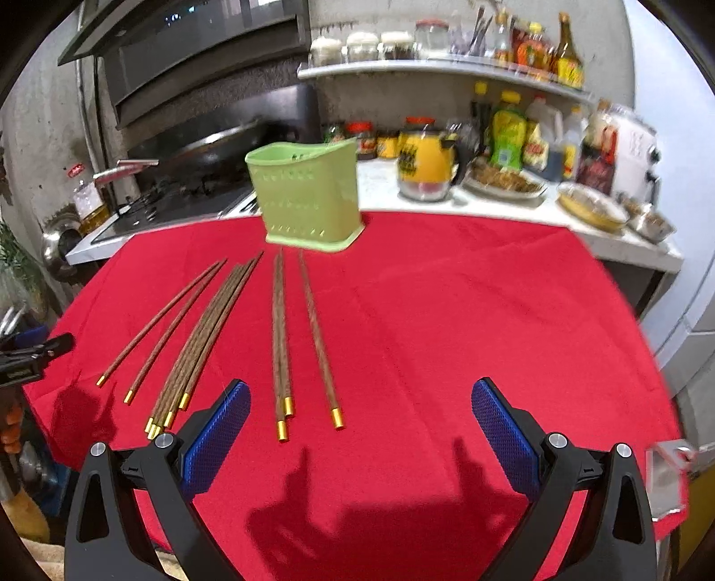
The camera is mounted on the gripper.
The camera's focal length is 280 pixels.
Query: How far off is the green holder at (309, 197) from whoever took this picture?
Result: About 31.4 cm from the camera.
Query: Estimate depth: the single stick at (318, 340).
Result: Somewhere near 24.9 cm.
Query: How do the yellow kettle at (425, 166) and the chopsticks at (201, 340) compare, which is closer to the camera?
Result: Closer: the chopsticks
